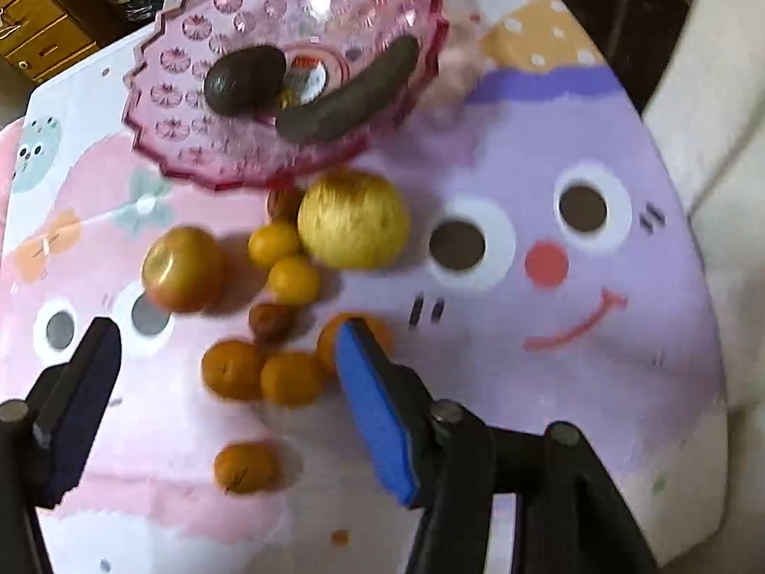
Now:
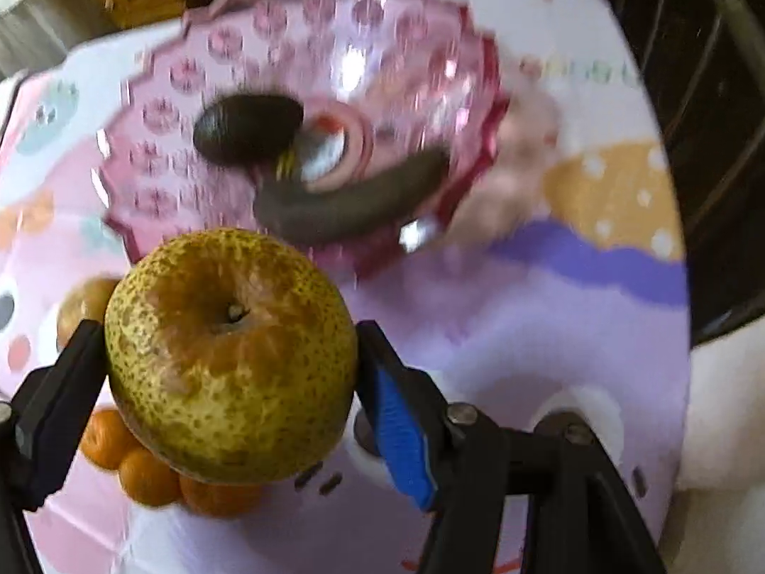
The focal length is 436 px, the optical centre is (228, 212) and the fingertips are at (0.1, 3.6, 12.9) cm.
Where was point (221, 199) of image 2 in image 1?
[243, 140]
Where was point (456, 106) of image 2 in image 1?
[403, 11]
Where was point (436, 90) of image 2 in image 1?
[382, 7]
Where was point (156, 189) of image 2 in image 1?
[189, 147]
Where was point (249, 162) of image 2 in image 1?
[254, 109]
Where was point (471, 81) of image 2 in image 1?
out of view
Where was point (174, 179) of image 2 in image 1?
[199, 138]
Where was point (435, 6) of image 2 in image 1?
out of view
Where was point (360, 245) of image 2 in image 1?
[380, 119]
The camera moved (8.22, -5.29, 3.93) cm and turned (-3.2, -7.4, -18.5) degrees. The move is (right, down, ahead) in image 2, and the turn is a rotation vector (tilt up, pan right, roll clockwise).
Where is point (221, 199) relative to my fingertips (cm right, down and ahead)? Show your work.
Match in image 1: (243, 140)
Lens distortion: small
Without the rotation = (243, 140) rotated by (3.2, 7.4, 18.5) degrees = (326, 132)
Shift in x = 326 - 221 = 105 px
Pixels from centre = 326 - 228 = 98 px
Depth = (focal length × move right - pixels from centre × move ahead) / shift = (436 × 8.22 - 98 × 3.93) / 105 = (3583.92 - 385.14) / 105 = 3198.78 / 105 = 30.5 cm
Right of the camera = (x - centre x) × depth / focal length = (221 - 228) × 30.5 / 436 = -0.5 cm
Down from the camera = (y - centre y) × depth / focal length = (199 - 212) × 30.5 / 436 = -0.9 cm
Offset = (right, down, depth) - fingertips = (-0.5, -0.9, 30.5) - (0.1, 3.6, 12.9) = (-0.6, -4.5, 17.6) cm
Would closing now pinch that exact spot? no
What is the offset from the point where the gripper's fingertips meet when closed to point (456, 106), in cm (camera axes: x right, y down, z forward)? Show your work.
Match in image 1: (403, 11)
Lens distortion: too large to triangulate
Depth by eye ≈ 21.7 cm
Right of the camera ≈ 12.9 cm
Down from the camera ≈ -6.0 cm
Offset = (right, down, depth) - fingertips = (12.9, -6.0, 21.7) - (0.1, 3.6, 12.9) = (12.8, -9.6, 8.8) cm
Would closing now pinch that exact spot? no
